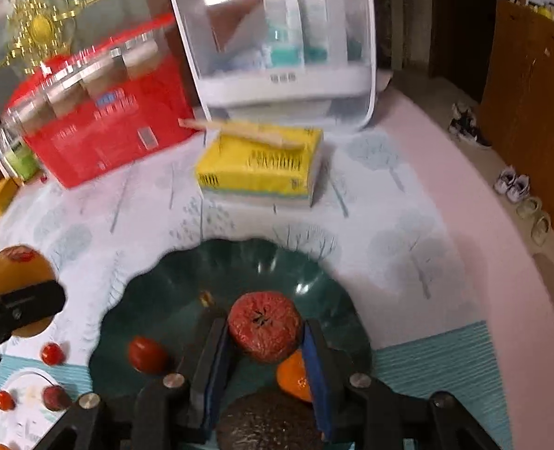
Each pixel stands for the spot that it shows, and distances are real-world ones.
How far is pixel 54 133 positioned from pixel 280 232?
1.262 ft

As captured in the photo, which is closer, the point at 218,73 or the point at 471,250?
the point at 471,250

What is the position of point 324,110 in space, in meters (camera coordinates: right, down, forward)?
(0.070, -0.171, 0.394)

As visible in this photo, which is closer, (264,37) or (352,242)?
(352,242)

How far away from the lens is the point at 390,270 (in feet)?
0.824

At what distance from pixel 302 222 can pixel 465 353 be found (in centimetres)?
20.9

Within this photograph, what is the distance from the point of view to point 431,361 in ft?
0.621

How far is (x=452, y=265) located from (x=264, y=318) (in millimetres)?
226

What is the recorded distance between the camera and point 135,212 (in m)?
0.351

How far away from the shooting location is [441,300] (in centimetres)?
22.3

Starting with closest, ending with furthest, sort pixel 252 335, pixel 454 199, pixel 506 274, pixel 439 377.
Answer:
1. pixel 252 335
2. pixel 439 377
3. pixel 506 274
4. pixel 454 199

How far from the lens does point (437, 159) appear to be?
0.348 metres

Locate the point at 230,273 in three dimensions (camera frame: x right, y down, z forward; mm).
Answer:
(-42, 44, 255)

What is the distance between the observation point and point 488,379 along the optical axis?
165mm

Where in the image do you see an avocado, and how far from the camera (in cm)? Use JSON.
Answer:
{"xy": [267, 437], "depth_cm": 12.6}

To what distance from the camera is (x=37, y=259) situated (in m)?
0.115

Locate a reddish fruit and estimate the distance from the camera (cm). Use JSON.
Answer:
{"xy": [265, 325], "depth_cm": 10.5}

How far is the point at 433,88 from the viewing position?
2.120m

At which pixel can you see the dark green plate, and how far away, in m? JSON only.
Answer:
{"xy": [181, 286], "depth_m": 0.254}

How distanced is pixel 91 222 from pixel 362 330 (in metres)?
0.383
